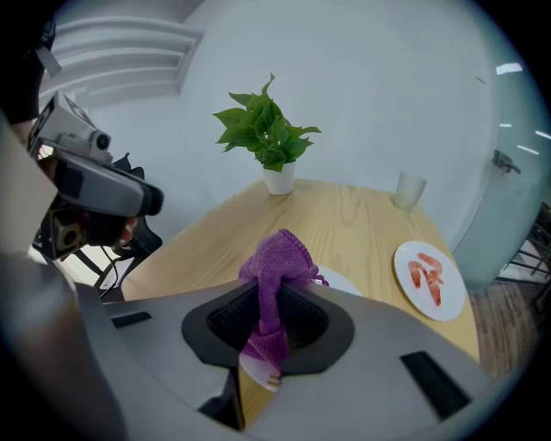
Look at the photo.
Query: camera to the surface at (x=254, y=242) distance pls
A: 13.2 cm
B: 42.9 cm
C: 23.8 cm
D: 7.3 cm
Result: C
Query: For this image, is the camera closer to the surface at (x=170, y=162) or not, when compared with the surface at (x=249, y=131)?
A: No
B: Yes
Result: A
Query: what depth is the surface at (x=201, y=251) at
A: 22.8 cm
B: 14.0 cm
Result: A
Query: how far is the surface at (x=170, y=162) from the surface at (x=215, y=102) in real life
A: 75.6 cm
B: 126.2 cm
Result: A
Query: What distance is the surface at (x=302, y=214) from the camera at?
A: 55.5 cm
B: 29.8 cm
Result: B
